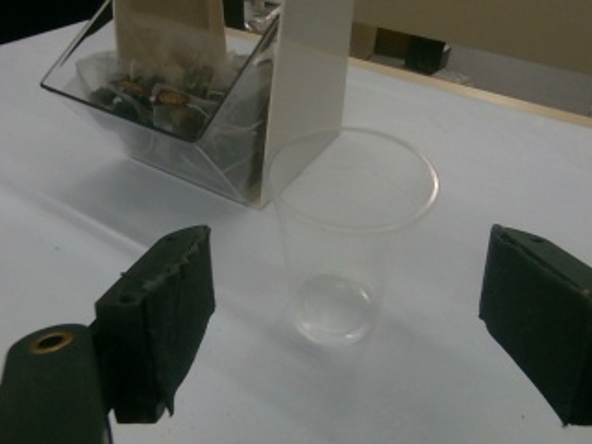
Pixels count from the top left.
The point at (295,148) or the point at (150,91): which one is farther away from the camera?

the point at (150,91)

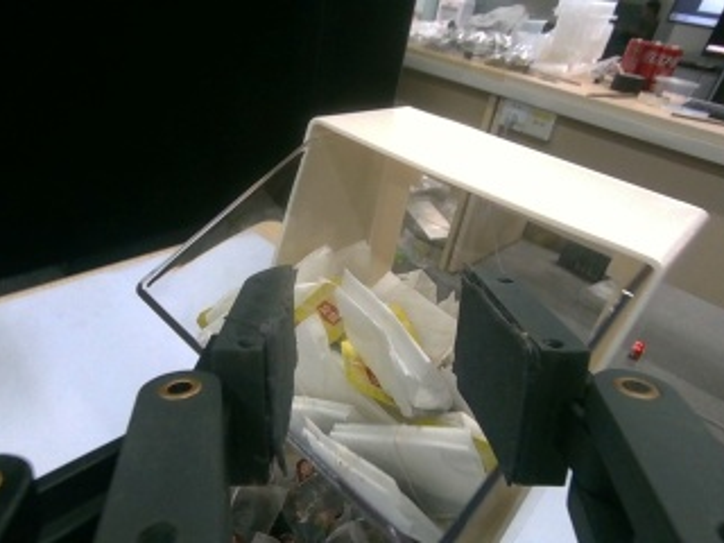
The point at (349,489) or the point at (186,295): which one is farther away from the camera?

the point at (186,295)

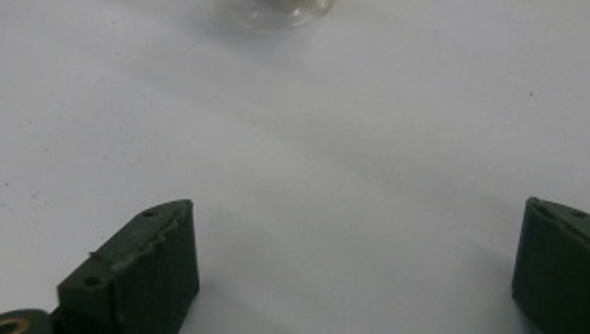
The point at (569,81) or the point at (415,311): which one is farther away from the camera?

the point at (569,81)

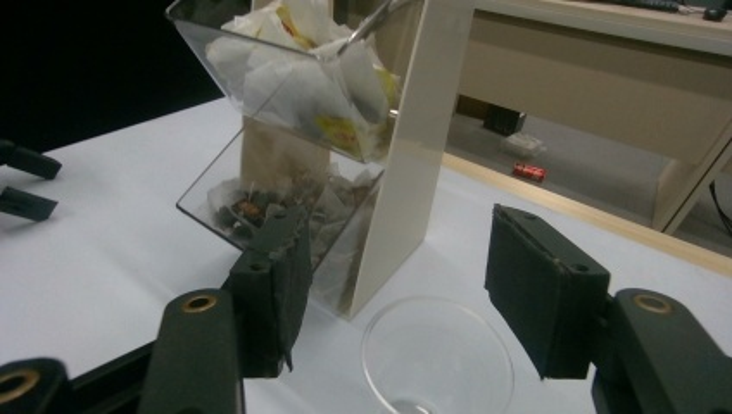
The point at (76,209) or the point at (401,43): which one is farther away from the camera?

the point at (76,209)

